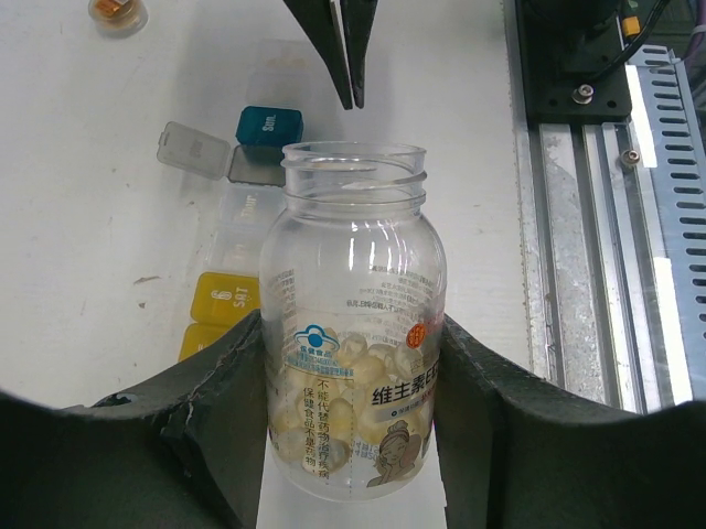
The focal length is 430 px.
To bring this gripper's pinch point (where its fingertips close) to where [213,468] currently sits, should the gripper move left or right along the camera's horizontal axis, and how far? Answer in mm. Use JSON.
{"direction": "left", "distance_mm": 27}

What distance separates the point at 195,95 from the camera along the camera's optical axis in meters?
0.313

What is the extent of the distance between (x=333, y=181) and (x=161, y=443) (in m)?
0.060

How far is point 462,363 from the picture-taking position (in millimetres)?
98

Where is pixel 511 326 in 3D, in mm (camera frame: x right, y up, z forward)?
(92, -34, 253)

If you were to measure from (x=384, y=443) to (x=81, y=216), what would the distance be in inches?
10.53

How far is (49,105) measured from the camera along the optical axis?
31.3cm

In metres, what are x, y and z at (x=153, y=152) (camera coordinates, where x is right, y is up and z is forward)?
(-0.138, 0.081, 0.298)

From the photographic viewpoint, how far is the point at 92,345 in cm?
25.5

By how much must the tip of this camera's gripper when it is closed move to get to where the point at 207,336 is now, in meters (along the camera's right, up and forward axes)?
(-0.078, -0.018, 0.082)

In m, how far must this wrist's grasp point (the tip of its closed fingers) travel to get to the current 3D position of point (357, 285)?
0.053

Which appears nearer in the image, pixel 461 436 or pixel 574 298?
pixel 461 436

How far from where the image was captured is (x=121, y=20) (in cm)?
32.5

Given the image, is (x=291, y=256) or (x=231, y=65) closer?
(x=291, y=256)

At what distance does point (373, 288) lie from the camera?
0.324 feet

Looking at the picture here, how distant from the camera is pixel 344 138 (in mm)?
299

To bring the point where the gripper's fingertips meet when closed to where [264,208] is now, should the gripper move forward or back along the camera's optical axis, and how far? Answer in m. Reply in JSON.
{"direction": "forward", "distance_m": 0.108}

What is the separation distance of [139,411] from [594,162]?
0.315 m

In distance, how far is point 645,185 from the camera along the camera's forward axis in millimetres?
285

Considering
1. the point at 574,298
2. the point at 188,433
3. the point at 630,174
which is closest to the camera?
the point at 188,433

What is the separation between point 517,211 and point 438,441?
0.192 m

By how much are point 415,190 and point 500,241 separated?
187 millimetres

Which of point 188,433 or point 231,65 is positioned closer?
point 188,433

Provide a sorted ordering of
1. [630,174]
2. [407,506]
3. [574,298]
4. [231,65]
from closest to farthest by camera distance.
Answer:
[407,506]
[574,298]
[630,174]
[231,65]

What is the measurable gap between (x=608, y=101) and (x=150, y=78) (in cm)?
33.0

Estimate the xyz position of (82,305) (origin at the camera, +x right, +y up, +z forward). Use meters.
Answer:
(-0.166, -0.023, 0.263)

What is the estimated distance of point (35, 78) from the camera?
321 millimetres
